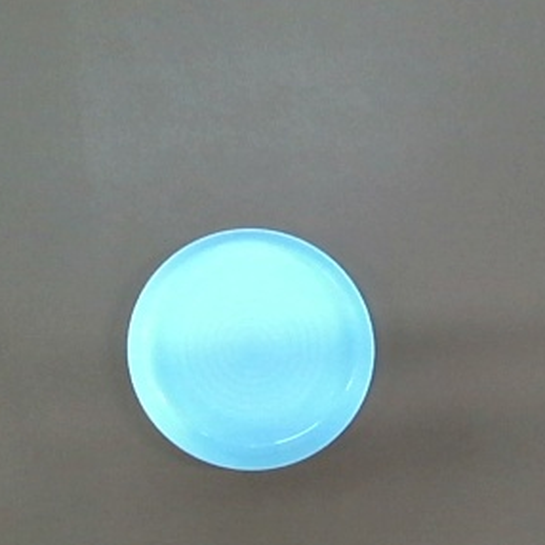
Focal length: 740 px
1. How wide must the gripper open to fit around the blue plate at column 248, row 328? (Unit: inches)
7.3 inches
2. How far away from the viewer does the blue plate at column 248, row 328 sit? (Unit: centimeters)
56.8 centimeters
